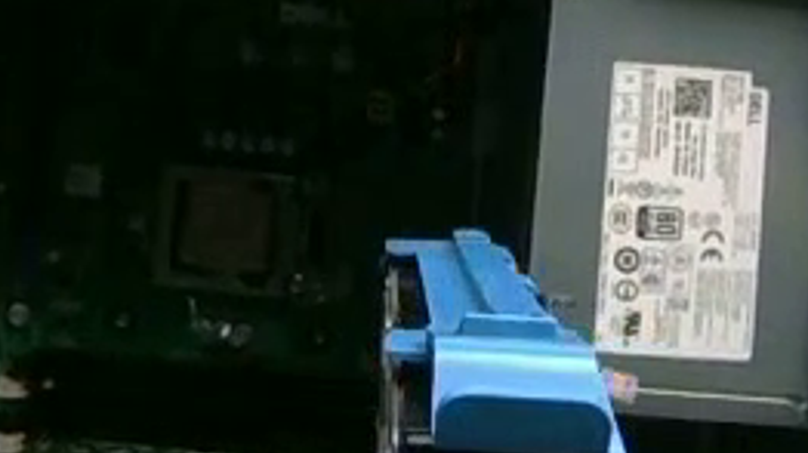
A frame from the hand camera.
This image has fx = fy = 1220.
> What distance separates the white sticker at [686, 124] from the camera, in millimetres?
326mm.
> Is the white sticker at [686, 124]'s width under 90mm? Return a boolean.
True
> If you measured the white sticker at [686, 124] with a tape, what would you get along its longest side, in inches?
3.0in.
